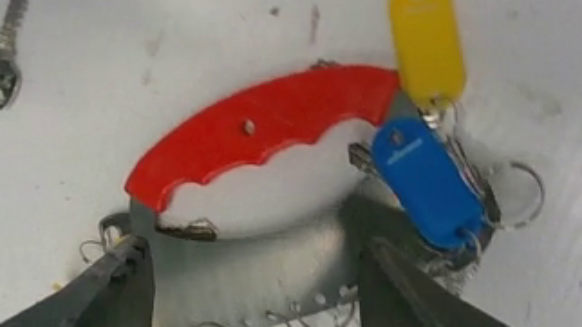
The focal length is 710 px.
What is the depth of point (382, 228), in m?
0.258
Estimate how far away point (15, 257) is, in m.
0.318
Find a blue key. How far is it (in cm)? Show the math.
Location: (414, 165)
Edges: (387, 123), (468, 243)
Size in the image = sqrt((468 - 387)^2 + (243 - 123)^2) = 145 px
True size ≈ 4.9 cm
Distance from the camera = focal length * true size / size in the image = 710 * 4.9 / 145 = 24.0 cm
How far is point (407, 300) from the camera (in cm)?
10.6
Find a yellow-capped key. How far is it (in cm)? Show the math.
Location: (423, 15)
Edges: (394, 46), (458, 35)
Size in the image = sqrt((458 - 394)^2 + (46 - 35)^2) = 65 px
True size ≈ 2.2 cm
Distance from the camera = focal length * true size / size in the image = 710 * 2.2 / 65 = 24.0 cm
